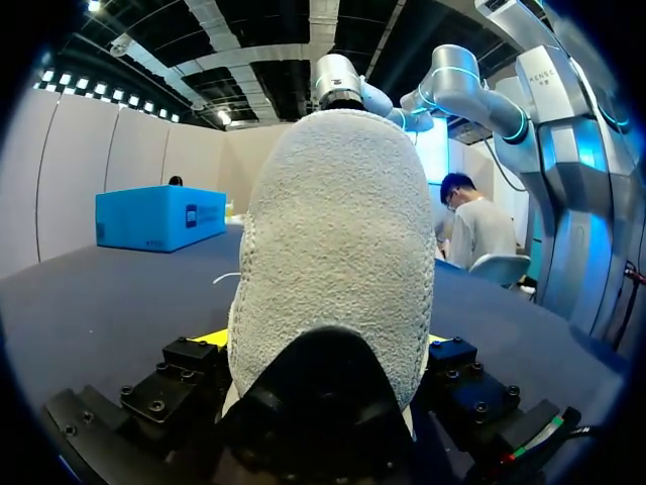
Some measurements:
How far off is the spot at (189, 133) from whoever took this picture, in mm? I'd say 1949 millimeters.
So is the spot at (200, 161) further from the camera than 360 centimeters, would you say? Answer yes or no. No
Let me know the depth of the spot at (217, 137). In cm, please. The spot at (217, 137) sits about 226.5 centimeters away.
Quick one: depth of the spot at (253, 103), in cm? Roughly 410.6 centimeters from the viewpoint.
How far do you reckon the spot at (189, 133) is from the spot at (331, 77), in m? I'd say 2.510 meters.
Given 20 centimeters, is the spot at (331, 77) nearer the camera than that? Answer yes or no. No
